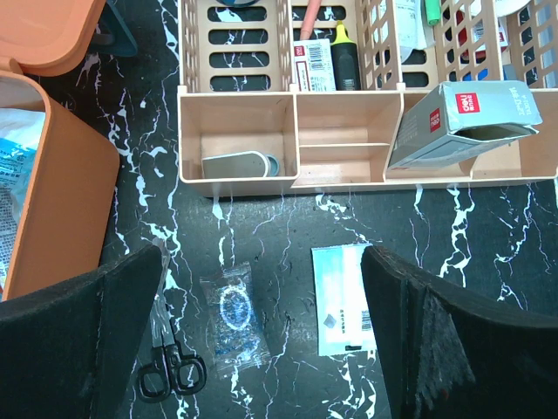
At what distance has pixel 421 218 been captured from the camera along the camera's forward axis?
33.8cm

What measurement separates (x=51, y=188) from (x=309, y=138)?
0.699ft

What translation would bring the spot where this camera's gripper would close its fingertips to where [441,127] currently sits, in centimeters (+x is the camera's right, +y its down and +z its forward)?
(10.6, -6.8, 5.6)

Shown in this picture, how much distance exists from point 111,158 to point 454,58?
12.75 inches

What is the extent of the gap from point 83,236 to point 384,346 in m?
0.242

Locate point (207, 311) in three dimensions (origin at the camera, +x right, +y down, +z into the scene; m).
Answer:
(-0.067, 0.091, 0.318)

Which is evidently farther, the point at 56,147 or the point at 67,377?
the point at 56,147

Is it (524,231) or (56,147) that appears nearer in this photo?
(56,147)

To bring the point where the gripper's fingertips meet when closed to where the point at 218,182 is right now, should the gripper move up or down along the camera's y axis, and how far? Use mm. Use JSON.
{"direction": "up", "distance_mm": 38}

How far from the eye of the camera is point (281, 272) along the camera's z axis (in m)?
0.325

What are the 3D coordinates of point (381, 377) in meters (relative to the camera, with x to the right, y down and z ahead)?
(0.097, 0.157, 0.324)

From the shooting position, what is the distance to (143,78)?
1.080ft

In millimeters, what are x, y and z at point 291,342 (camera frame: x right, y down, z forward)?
(11, 121, 321)

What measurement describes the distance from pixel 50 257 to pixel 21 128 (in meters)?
0.096

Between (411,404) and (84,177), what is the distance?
0.253 meters

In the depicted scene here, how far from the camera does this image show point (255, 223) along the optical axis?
0.327 meters

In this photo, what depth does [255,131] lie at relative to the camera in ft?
1.058

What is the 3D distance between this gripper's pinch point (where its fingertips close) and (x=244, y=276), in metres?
0.174

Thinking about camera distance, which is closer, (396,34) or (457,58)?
(396,34)

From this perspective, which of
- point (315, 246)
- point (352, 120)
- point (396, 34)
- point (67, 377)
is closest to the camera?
point (67, 377)

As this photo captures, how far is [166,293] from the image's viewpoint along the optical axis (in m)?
0.317

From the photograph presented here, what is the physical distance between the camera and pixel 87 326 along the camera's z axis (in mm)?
88

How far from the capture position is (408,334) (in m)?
0.100

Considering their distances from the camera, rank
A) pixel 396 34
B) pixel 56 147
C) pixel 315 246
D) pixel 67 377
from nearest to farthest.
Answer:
pixel 67 377 → pixel 56 147 → pixel 396 34 → pixel 315 246

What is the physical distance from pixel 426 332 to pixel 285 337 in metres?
0.249

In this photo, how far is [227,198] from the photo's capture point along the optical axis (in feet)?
1.071

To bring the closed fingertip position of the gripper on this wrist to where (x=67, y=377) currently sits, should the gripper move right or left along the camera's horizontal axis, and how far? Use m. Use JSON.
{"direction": "left", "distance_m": 0.042}
